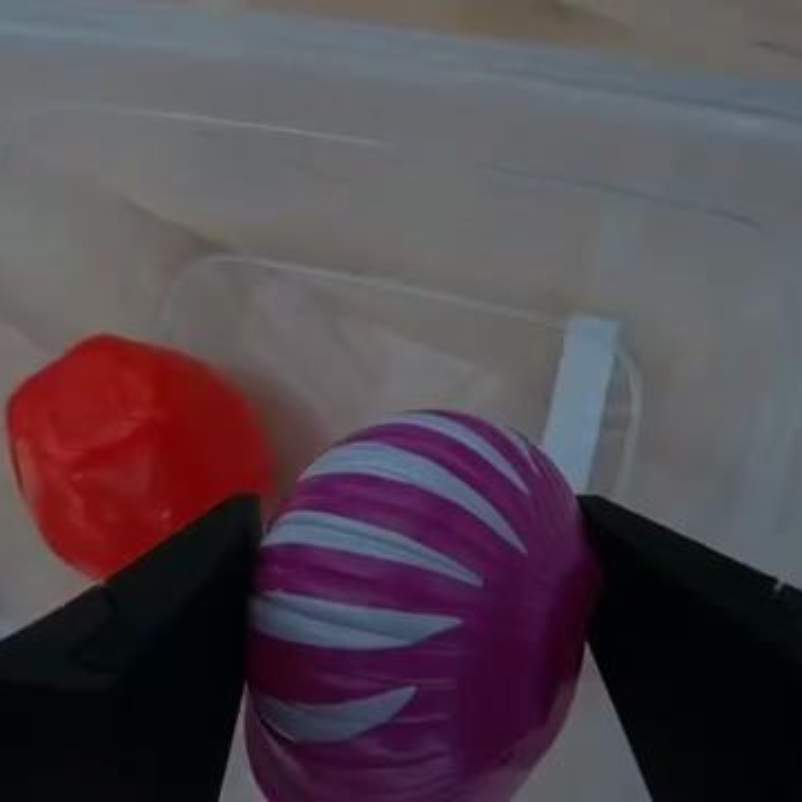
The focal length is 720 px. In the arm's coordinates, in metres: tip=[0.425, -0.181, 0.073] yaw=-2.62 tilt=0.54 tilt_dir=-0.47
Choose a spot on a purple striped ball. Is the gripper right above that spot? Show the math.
Purple striped ball: at (426, 571)
Spot straight below the gripper: (422, 534)
Offset right in the picture ≈ 0.006 m
Offset up in the picture ≈ -0.002 m
Picture right, in the arm's axes = (cos(yaw), sin(yaw)) = (cos(-2.62), sin(-2.62)) = (-0.867, -0.498)
Picture up, in the arm's axes = (-sin(yaw), cos(yaw)) = (0.498, -0.867)
Move = offset right × picture right + offset up × picture up = 0.006 × (-0.867, -0.498) + (-0.002) × (0.498, -0.867) = (-0.006, -0.001) m
Goal = tip + move = (0.425, -0.181) + (-0.006, -0.001) = (0.419, -0.182) m
Distance to move = √((-0.006)² + (-0.001)²) = 0.006 m
Lined up (within 0.02 m)? 0.006 < 0.02, so yes
